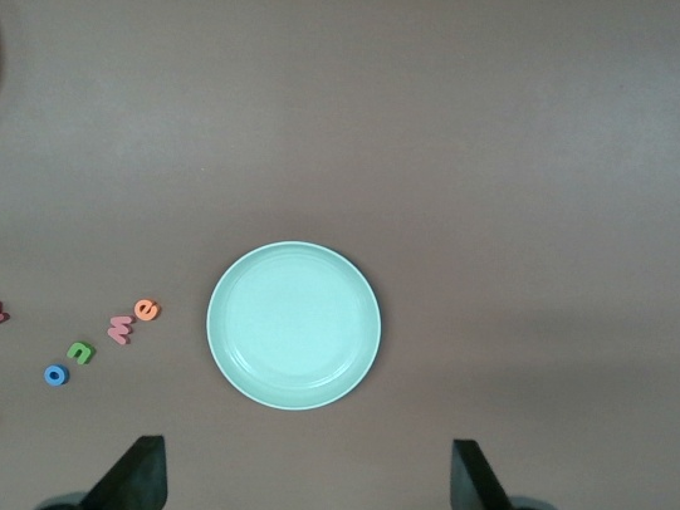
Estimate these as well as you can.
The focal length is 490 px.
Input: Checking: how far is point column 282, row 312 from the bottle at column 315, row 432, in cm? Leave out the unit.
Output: no bottle in this image
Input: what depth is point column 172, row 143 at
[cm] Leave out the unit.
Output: 56.0
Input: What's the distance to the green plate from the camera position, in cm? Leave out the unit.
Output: 57.5
